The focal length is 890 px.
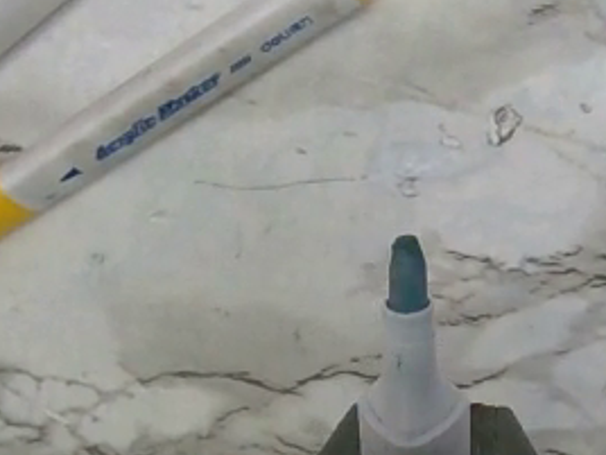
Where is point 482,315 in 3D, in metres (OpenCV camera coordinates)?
(0.040, 0.020, 0.197)

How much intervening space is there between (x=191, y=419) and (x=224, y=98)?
0.074m

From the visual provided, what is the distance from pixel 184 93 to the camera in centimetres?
19.8

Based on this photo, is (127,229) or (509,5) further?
(127,229)

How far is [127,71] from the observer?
8.23 inches

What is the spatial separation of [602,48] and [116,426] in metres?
0.141

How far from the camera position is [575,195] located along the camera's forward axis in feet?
0.623

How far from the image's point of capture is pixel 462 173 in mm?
195

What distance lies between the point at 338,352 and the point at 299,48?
2.66 inches

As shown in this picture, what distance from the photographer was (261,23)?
0.191 m

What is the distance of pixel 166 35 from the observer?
0.677 ft

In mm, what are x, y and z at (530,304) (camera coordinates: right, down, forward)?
(51, 17, 194)

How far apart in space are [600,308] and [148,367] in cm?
10.5

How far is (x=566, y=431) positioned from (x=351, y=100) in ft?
0.291

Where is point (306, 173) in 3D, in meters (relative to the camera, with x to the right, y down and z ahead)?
(0.001, -0.012, 0.203)

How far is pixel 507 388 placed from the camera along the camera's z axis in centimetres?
19.7

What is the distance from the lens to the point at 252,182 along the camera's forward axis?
0.674 ft

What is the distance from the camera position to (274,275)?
8.12 inches

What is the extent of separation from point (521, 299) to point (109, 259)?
0.094 metres
